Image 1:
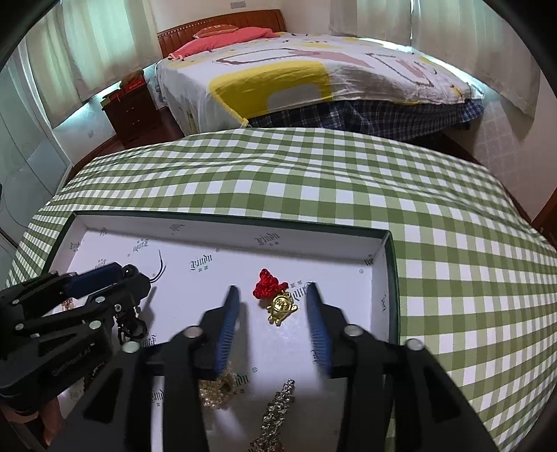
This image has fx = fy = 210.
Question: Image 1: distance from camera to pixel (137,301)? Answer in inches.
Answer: Approximately 5.1 inches

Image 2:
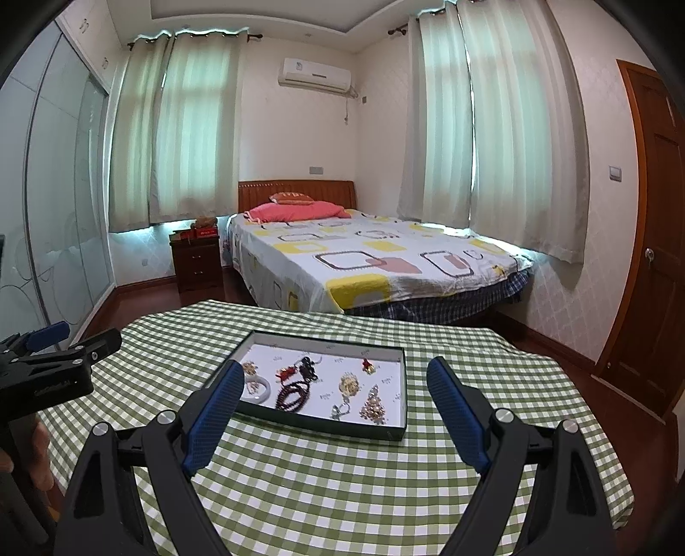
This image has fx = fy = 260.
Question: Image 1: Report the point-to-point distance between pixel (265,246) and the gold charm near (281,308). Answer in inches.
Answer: Approximately 1.8 inches

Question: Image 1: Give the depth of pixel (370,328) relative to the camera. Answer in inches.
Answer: Approximately 4.5 inches

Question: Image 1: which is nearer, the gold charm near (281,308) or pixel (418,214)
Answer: The gold charm near (281,308)

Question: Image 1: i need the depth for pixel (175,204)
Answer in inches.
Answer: Approximately 7.7 inches

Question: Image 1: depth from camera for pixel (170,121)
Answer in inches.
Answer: Approximately 63.2 inches

